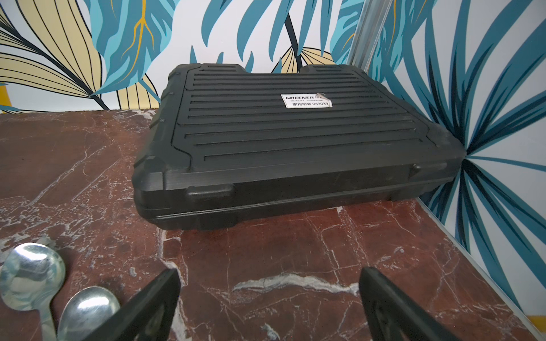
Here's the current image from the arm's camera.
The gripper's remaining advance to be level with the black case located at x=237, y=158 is 10.3 centimetres.
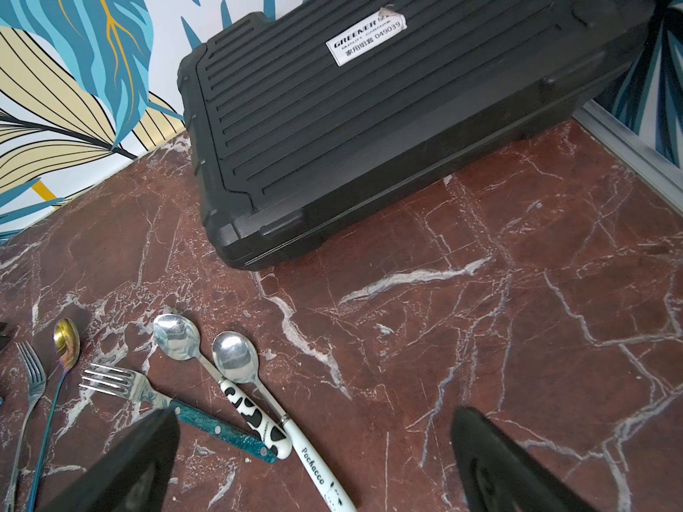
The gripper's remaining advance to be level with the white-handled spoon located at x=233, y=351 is 14.1 centimetres.
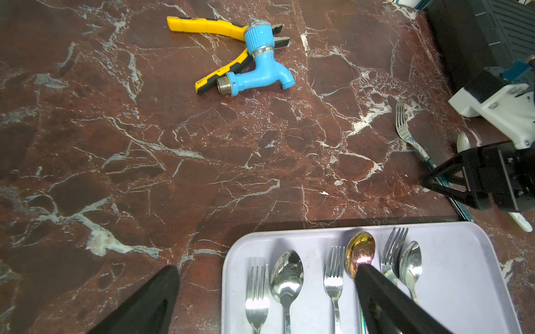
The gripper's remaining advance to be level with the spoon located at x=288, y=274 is 6.1 centimetres.
